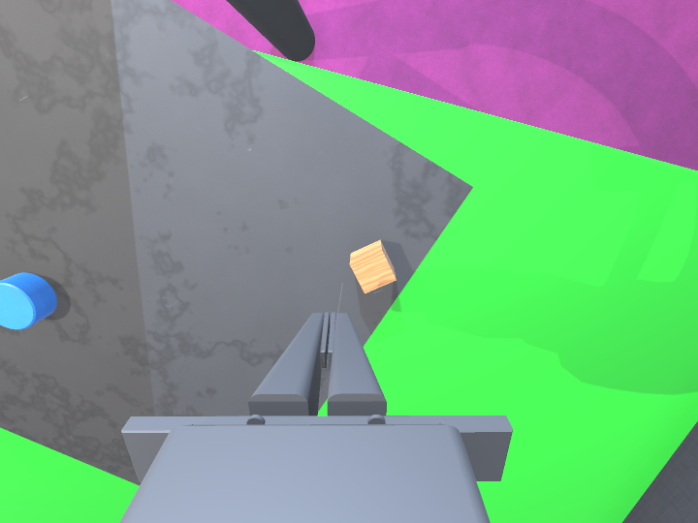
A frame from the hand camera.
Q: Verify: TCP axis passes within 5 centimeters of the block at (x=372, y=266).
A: Yes
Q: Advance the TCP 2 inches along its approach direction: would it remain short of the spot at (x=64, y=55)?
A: Yes
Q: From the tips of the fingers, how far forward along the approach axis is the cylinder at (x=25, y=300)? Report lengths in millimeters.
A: 64 millimeters
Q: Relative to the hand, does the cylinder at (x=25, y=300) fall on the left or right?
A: Left
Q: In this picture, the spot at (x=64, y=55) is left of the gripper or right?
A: Left
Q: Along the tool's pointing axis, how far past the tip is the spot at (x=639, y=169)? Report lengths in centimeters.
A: 7.6 centimeters
